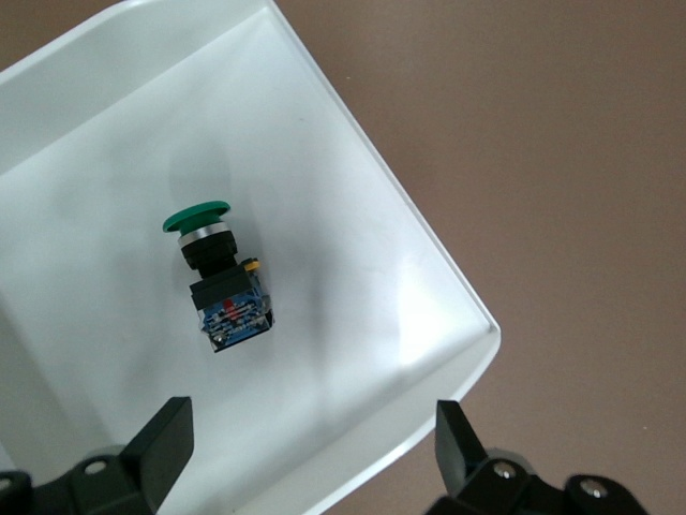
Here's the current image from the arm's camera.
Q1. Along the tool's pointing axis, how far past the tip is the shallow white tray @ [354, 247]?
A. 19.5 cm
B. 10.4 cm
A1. B

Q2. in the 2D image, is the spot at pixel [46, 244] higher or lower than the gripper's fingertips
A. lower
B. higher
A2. B

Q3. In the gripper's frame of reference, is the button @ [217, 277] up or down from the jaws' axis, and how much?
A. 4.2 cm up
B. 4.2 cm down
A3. A

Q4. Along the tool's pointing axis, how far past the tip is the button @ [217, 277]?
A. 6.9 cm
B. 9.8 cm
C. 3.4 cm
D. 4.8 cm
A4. A

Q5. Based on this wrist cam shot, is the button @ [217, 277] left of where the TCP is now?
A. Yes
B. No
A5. A

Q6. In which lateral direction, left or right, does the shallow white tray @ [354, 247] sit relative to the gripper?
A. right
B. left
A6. A

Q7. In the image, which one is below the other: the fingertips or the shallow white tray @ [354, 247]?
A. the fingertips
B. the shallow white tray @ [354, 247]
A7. A

